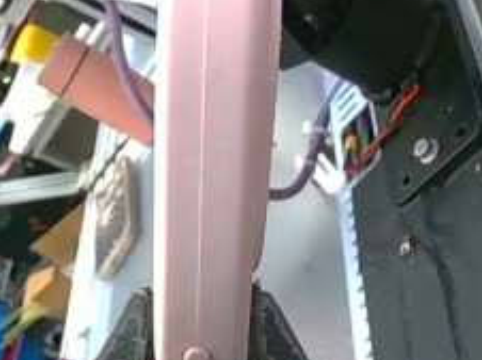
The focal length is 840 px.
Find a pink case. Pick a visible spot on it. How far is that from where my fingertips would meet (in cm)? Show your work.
Where the fingertips would meet: pixel (211, 308), depth: about 14.9 cm
Pink case: pixel (220, 15), depth: about 9.1 cm
Forward = object depth - fingertip depth = 9.1 - 14.9 = -5.8 cm
Right of the fingertips: about 0.2 cm
Down from the fingertips: about -4.0 cm
Distance = sqrt(forward^2 + right^2 + down^2) = sqrt((-5.8)^2 + 0.2^2 + (-4.0)^2) = 7.0 cm
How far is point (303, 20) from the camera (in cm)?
42.6
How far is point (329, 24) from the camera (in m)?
0.440
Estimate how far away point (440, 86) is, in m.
0.448
